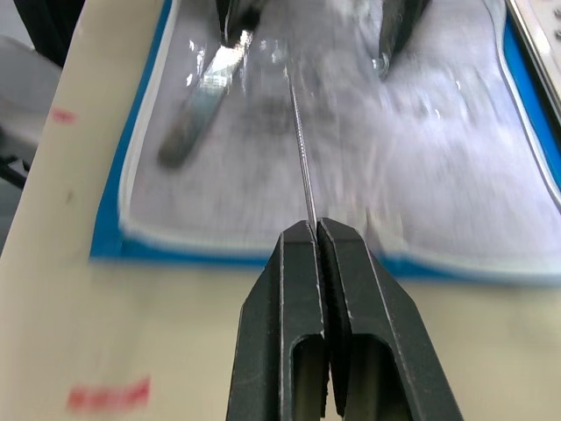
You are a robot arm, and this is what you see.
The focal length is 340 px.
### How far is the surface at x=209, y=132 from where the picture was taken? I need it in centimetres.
approximately 14.2 cm

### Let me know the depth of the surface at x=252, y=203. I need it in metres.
approximately 0.130 m

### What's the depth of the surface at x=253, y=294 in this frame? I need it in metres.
approximately 0.068 m

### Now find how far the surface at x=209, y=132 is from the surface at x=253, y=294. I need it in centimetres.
approximately 9.1 cm

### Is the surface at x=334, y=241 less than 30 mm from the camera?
no

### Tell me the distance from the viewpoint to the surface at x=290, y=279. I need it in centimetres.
approximately 6.6 cm

